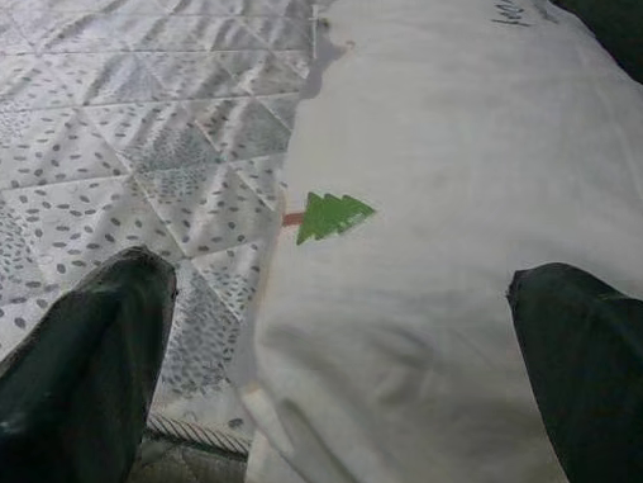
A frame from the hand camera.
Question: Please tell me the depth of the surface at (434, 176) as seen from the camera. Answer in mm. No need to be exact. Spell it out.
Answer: two hundred ninety-seven millimetres

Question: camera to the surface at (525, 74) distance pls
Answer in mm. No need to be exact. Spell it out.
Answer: three hundred sixty-seven millimetres

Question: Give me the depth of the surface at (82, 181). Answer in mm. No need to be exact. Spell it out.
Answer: four hundred three millimetres

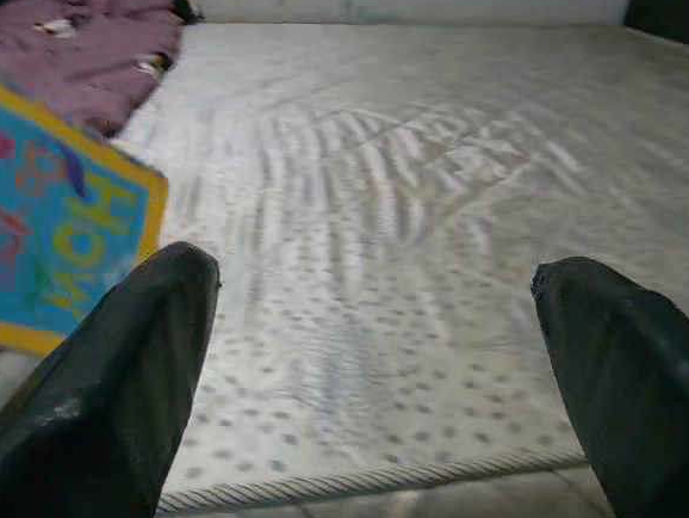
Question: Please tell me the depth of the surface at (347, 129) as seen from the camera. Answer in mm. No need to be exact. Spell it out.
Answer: six hundred ninety-eight millimetres

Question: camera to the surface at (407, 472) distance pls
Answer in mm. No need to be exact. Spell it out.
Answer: two hundred seventy-five millimetres

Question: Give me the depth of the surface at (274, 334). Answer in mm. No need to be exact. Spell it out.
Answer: three hundred sixty millimetres

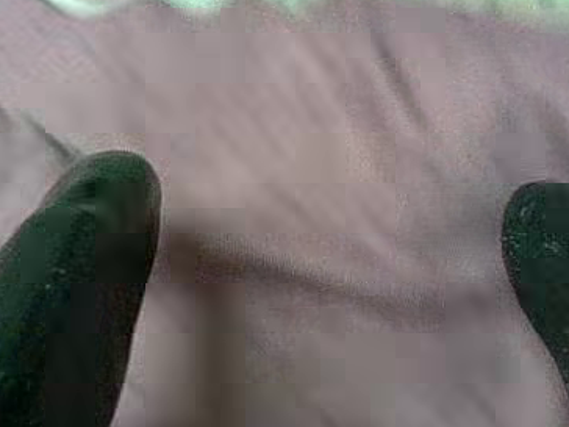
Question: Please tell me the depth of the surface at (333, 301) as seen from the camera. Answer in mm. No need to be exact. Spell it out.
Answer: one hundred twenty-one millimetres

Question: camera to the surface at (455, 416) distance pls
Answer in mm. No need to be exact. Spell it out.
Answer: one hundred five millimetres

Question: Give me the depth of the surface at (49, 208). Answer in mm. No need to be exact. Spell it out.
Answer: seventy-nine millimetres

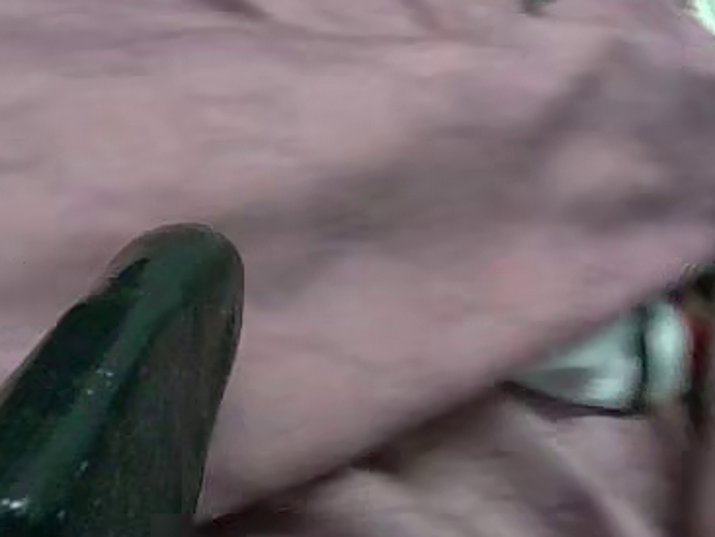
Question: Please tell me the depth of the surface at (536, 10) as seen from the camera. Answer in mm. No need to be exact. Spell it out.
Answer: two hundred eighty millimetres

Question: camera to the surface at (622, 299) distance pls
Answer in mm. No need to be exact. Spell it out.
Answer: one hundred forty-eight millimetres

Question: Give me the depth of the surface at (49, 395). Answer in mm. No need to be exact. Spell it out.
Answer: sixty-five millimetres

